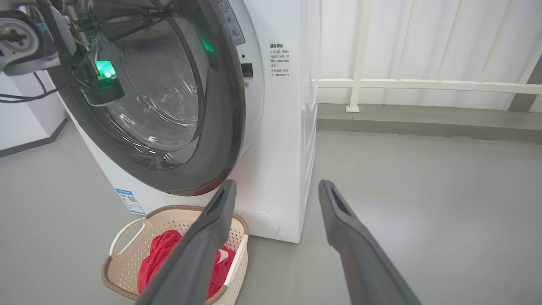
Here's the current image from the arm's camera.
The Euclidean distance from the white washing machine at (279, 169) to point (255, 56) measures 21.8 centimeters.
The range from the camera to point (255, 56) is 33.8 centimeters.
The scene depth at point (40, 248) is 65.6 centimeters.
Looking through the camera, the white washing machine at (279, 169) is about 44.3 centimeters away.
Point (377, 81) has a depth from the camera of 112.4 centimeters.
As the crow flies, point (332, 107) to point (377, 81) is 27.8 centimeters.
